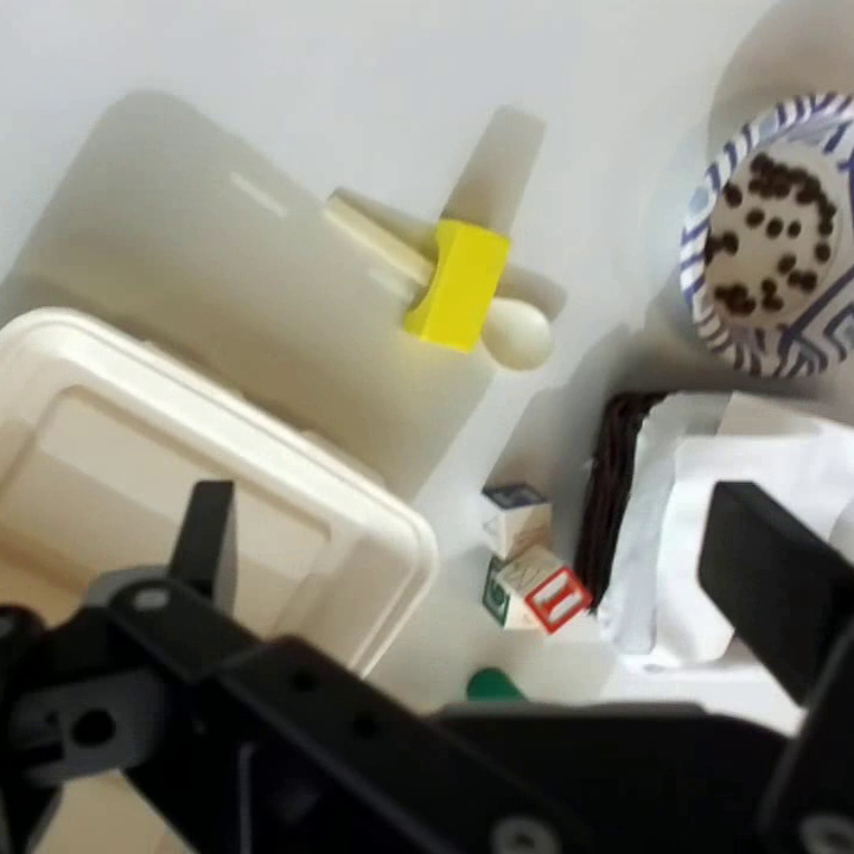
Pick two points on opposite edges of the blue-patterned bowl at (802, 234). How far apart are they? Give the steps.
Real size ≈ 14.9 cm
Edge pixels: (751, 373), (853, 97)
Size in the image = √((853 - 751)² + (373 - 97)²) = 294 px
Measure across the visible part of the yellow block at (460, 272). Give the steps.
Real size ≈ 5.9 cm
Edge pixels: (436, 343), (477, 227)
Size in the image = √((477 - 436)² + (343 - 227)²) = 123 px
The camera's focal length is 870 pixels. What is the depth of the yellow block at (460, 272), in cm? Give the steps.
Depth = focal length · real size / size in the image = 870 · 5.9 / 123 = 41.7 cm
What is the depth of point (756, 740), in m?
0.092
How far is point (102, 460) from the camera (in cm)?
43.2
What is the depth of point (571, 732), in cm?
9.3
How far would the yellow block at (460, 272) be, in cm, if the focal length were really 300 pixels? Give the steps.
Depth = focal length · real size / size in the image = 300 · 5.9 / 123 = 14.4 cm
